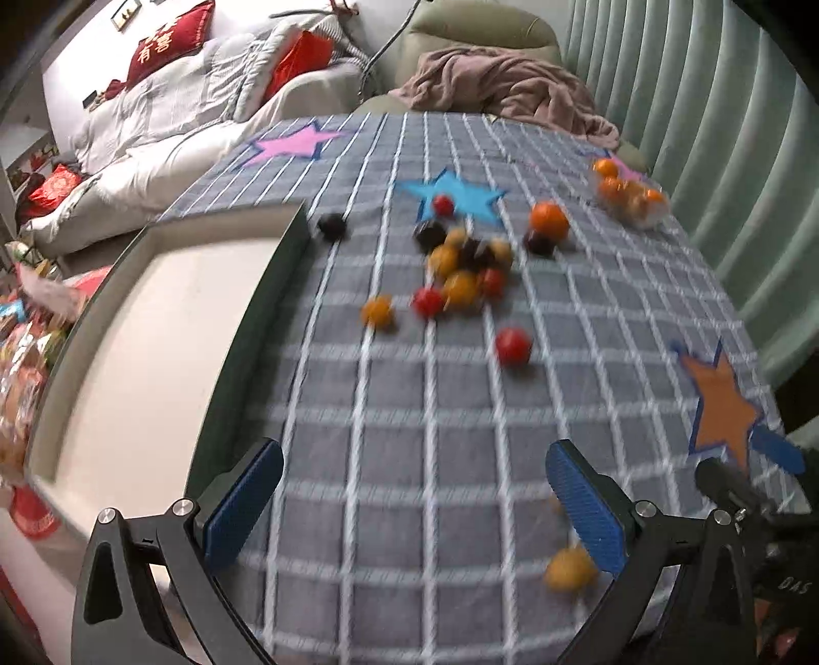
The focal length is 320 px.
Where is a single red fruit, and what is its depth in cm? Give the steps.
Pixel: (513, 346)
Edges: (513, 328), (513, 364)
Span in pixels = 364 - 328 = 36 px
Real span ~ 2.1 cm
Distance = focal length * real span / span in pixels = 320 * 2.1 / 36 = 18.7 cm
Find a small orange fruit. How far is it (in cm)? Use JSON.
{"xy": [569, 568], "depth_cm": 10.5}
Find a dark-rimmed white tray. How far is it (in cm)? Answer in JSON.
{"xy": [154, 348], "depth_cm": 18.4}
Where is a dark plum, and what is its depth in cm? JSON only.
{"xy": [539, 242], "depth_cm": 23.7}
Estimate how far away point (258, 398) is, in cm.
17.2
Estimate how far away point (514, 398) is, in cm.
17.6
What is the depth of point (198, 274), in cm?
22.9
